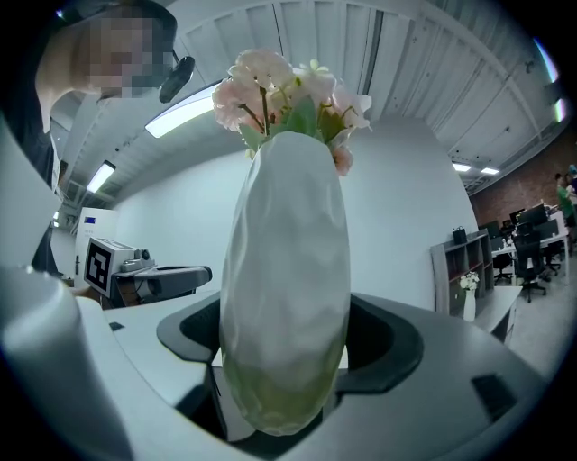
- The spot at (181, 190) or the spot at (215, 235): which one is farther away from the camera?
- the spot at (181, 190)
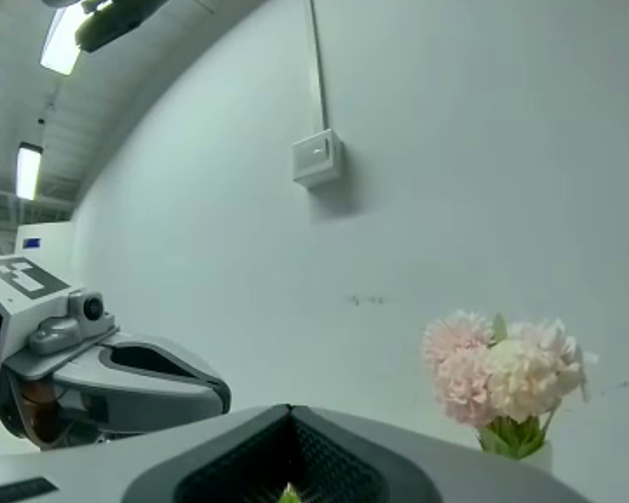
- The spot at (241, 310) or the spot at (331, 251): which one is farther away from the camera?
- the spot at (241, 310)
